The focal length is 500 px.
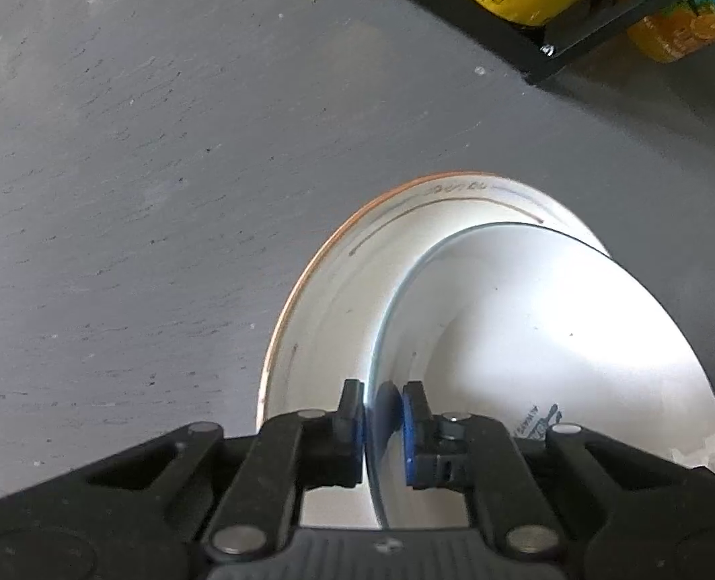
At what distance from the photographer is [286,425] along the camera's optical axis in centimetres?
10.1

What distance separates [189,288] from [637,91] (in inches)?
13.91

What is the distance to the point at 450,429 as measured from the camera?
0.351ft

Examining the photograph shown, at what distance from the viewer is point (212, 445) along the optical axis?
0.090 metres

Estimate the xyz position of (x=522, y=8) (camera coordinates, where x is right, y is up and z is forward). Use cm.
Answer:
(8.4, 14.7, 22.3)

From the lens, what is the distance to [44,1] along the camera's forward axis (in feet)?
0.537

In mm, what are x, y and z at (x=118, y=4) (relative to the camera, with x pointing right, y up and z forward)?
(-108, 125, 179)

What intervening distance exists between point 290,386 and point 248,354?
3.1 cm

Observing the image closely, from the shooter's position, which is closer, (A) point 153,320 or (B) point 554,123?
(A) point 153,320

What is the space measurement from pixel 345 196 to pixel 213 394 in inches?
3.88

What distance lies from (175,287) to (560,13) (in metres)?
0.242

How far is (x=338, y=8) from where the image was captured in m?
0.224

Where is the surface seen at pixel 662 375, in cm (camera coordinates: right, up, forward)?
(14.0, -4.0, 20.0)

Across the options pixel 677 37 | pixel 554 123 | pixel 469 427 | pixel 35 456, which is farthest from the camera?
pixel 677 37

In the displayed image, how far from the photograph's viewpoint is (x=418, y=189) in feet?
0.619

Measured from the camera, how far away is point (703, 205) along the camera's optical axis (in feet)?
1.164

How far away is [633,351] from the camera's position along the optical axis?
204mm

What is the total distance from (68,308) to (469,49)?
0.240 m

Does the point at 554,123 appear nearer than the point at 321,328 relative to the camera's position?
No

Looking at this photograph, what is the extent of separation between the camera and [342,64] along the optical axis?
8.72 inches

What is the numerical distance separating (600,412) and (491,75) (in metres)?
0.189

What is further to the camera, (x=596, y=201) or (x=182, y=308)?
(x=596, y=201)

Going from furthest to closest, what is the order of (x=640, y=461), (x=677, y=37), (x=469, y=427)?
(x=677, y=37) → (x=469, y=427) → (x=640, y=461)
